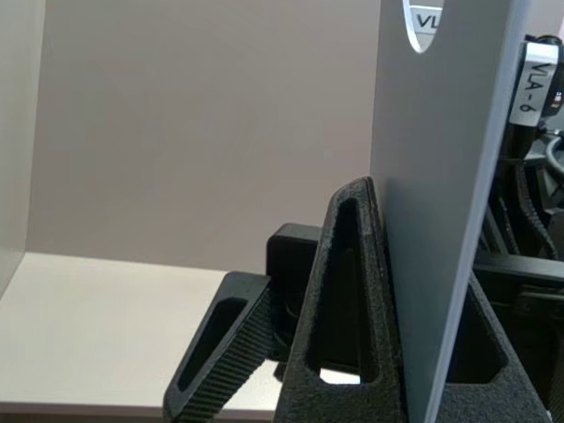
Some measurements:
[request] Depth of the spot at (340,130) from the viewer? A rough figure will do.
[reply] 1.20 meters
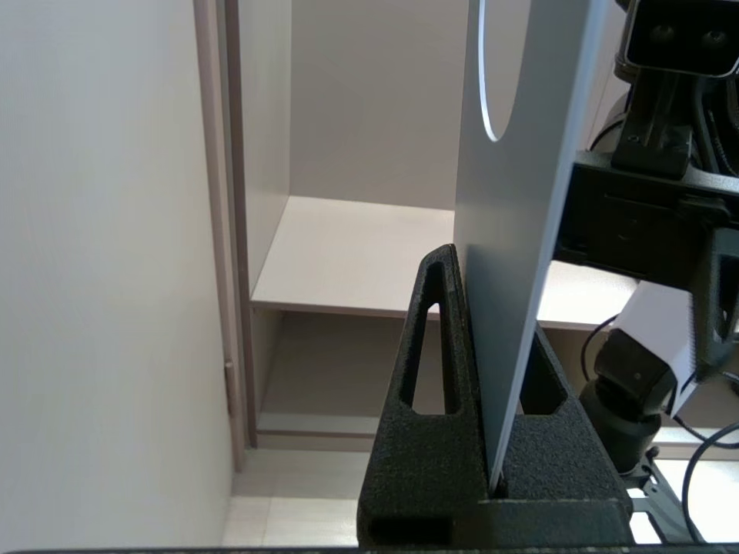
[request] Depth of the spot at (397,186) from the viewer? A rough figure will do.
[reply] 1.23 meters
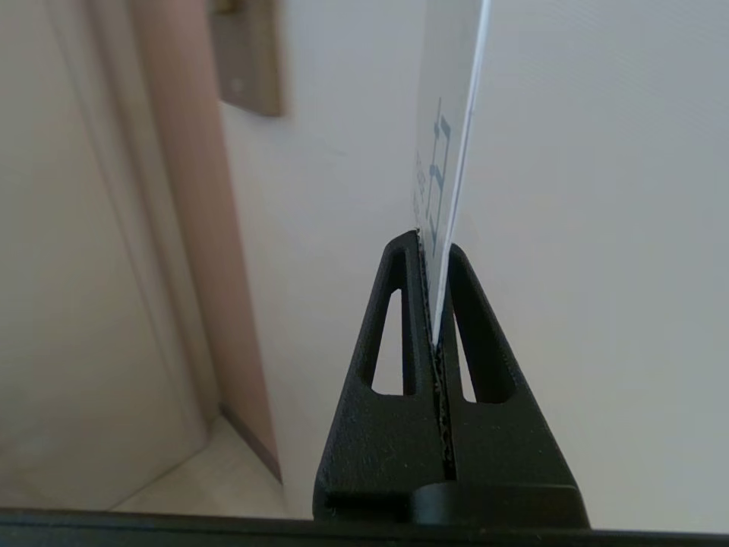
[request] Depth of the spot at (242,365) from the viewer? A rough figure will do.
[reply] 0.89 meters
